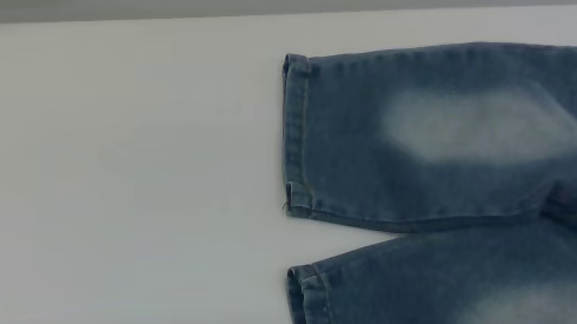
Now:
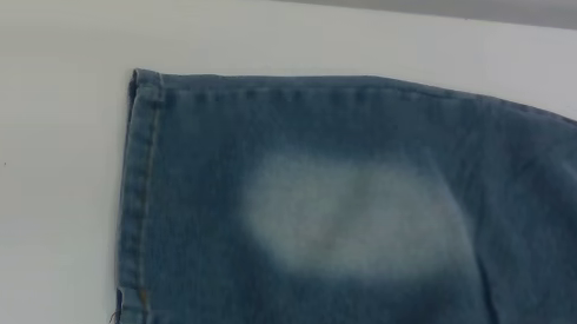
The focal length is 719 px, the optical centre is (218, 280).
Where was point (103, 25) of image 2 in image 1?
[259, 36]
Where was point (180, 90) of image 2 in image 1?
[323, 63]
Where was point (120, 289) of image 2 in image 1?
[289, 183]
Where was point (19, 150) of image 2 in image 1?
[205, 111]
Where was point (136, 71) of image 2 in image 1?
[287, 55]
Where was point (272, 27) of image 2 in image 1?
[391, 22]
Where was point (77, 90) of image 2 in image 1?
[244, 74]
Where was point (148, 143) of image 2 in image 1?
[301, 98]
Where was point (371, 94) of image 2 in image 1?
[480, 51]
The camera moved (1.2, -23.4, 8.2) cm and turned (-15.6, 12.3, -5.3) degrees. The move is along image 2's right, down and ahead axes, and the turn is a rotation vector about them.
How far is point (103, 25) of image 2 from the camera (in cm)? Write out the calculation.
Same point in image 1: (259, 36)
Lens distortion: small
Without the rotation = (259, 36) rotated by (15.6, -12.3, 5.3) degrees = (134, -217)
Disparity in y = -217 − 25 = -242 px
Pixels from centre = -217 − 280 = -497 px
Depth = (focal length × move down − pixels from centre × move ahead) ÷ disparity = (719 × (-23.4) − (-497) × 8.2) ÷ (-242) = (-16824.6 − (-4075.4)) ÷ (-242) = -12749.2 ÷ (-242) = 52.7 cm
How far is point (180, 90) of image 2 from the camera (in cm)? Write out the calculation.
Same point in image 1: (323, 63)
Lens distortion: small
Without the rotation = (323, 63) rotated by (15.6, -12.3, 5.3) degrees = (202, -167)
Disparity in y = -167 − 90 = -257 px
Pixels from centre = -167 − 280 = -447 px
Depth = (focal length × move down − pixels from centre × move ahead) ÷ disparity = (719 × (-23.4) − (-447) × 8.2) ÷ (-257) = (-16824.6 − (-3665.4)) ÷ (-257) = -13159.2 ÷ (-257) = 51.2 cm
